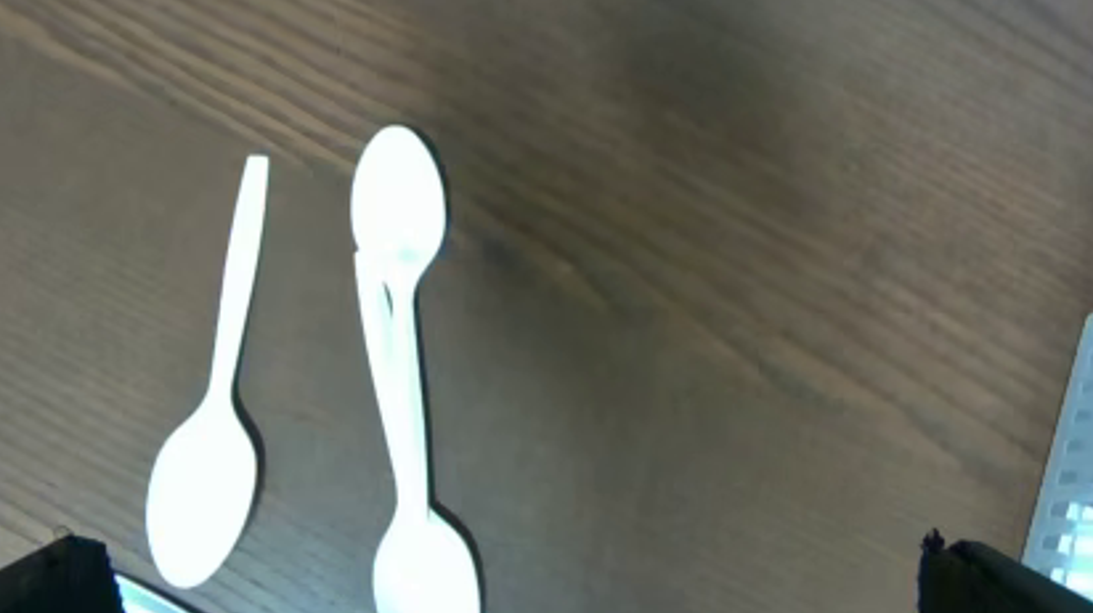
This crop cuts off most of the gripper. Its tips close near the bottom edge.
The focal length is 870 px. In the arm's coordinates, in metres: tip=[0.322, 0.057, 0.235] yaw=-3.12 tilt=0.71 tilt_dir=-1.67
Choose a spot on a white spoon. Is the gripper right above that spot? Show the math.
White spoon: pixel (200, 494)
Going straight down, the gripper lands at: (441, 527)
Error right in the image: about -0.090 m
Error up in the image: about 0.011 m
Image right, in the arm's axes = (cos(yaw), sin(yaw)) = (cos(-3.12), sin(-3.12)) = (-1.000, -0.022)
Image up, in the arm's axes = (-sin(yaw), cos(yaw)) = (0.022, -1.000)
Move = error right * image right + error up * image up = -0.090 * (-1.000, -0.022) + 0.011 * (0.022, -1.000) = (0.090, -0.009) m
Goal = tip + move = (0.322, 0.057) + (0.090, -0.009) = (0.412, 0.048) m
Length of the move = sqrt(0.090^2 + (-0.009)^2) = 0.090 m
Lined up (within 0.02 m)? 0.090 >= 0.02, so no
